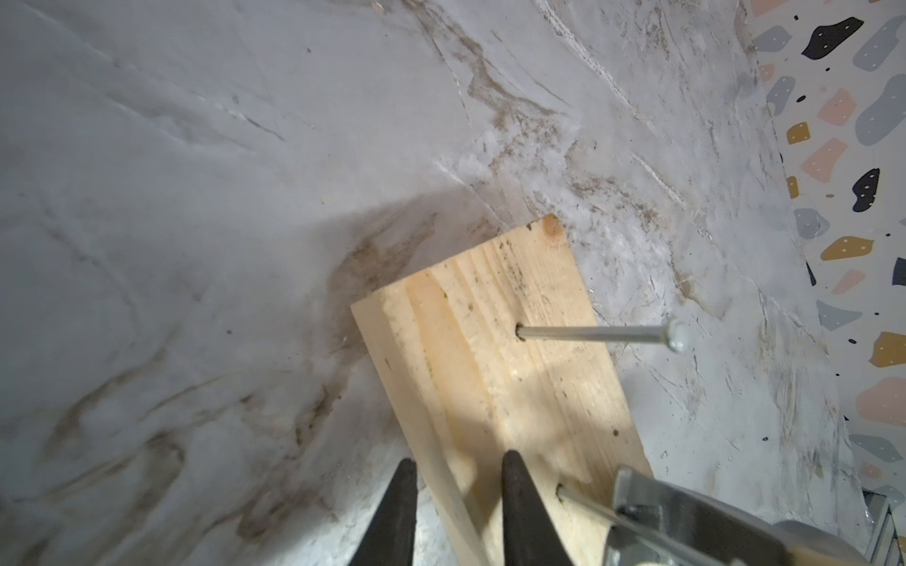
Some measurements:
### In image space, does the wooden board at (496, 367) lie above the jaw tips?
yep

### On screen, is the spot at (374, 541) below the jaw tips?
yep

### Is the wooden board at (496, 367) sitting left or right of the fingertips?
right

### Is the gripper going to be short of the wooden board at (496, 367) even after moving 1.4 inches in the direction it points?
nope

